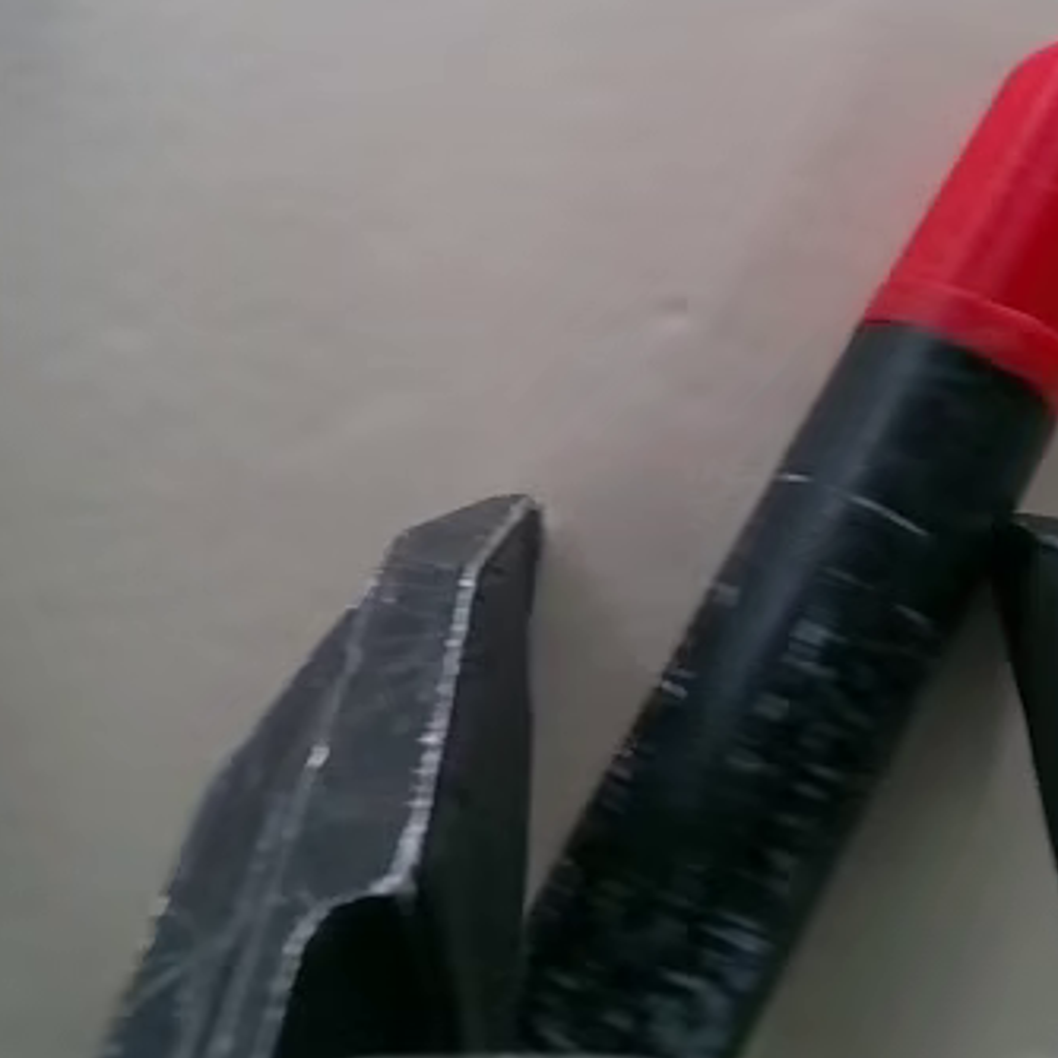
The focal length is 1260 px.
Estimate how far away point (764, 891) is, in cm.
8.5
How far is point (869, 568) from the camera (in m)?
0.089
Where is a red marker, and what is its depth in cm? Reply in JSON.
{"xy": [726, 806], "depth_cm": 8.5}
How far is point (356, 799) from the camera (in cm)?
6.3
